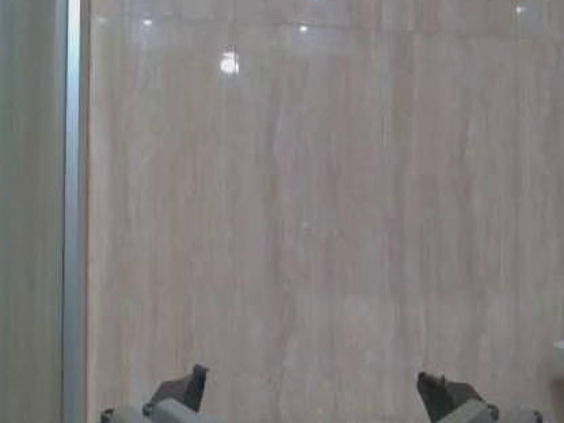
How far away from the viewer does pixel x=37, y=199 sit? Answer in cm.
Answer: Roughly 73.7 centimetres.
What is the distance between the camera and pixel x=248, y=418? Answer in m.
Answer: Roughly 0.838 metres.
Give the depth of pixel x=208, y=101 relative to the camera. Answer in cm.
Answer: Roughly 87.9 centimetres.
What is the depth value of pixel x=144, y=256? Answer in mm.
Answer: Roughly 849 millimetres.
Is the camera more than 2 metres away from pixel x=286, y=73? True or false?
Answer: False.
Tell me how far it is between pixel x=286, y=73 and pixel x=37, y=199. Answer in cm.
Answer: Roughly 48.1 centimetres.
